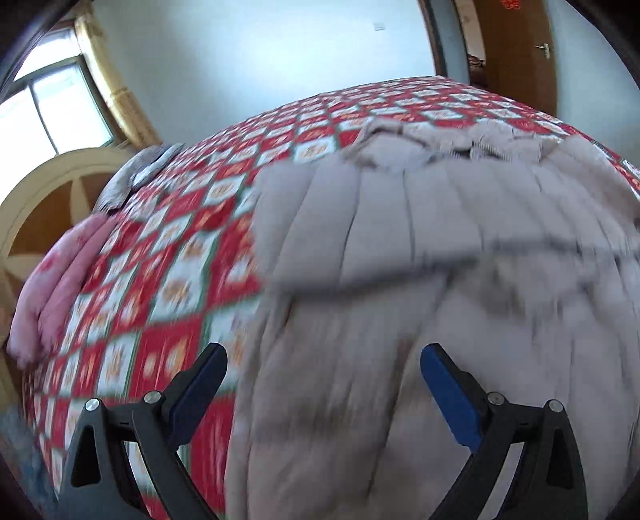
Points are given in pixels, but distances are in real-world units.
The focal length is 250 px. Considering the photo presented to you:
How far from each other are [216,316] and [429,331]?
18.5 cm

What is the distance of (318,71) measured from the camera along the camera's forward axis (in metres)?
1.524

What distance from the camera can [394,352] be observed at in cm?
12.2

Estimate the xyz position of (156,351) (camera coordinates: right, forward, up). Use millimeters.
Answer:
(-173, 205, -79)

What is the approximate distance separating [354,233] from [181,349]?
188 mm

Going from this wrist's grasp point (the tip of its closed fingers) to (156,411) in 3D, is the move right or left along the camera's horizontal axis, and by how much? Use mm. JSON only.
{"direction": "left", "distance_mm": 51}

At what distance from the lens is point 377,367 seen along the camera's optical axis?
0.392 ft

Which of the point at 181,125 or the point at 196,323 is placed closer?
the point at 196,323

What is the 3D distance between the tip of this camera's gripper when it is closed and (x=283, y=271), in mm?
57

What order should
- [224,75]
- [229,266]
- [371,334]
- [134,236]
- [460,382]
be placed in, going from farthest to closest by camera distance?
[224,75], [134,236], [229,266], [371,334], [460,382]

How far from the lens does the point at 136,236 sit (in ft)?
1.486

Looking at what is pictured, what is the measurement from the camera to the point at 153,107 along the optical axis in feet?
4.739

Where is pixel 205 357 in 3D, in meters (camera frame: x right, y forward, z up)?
(-0.047, 0.086, -0.032)

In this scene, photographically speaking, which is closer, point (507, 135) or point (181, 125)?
point (507, 135)

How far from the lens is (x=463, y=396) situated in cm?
6.3

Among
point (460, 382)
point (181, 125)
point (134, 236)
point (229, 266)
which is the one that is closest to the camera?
point (460, 382)

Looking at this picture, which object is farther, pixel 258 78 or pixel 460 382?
pixel 258 78

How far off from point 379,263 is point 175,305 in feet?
0.747

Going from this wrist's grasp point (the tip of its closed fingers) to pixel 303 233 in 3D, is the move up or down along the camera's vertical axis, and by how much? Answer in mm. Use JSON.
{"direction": "up", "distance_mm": 67}

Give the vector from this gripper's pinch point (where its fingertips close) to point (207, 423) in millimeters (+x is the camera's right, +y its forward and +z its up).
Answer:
(-81, 6, -69)

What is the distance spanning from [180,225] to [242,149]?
1.116ft

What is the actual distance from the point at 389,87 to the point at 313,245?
102.0 cm

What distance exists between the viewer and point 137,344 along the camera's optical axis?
217 mm

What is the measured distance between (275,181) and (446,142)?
248 millimetres

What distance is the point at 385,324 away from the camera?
13.4 centimetres

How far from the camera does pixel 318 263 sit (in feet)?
0.536

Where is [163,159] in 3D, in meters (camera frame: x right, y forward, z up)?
(-0.861, 1.020, 0.631)
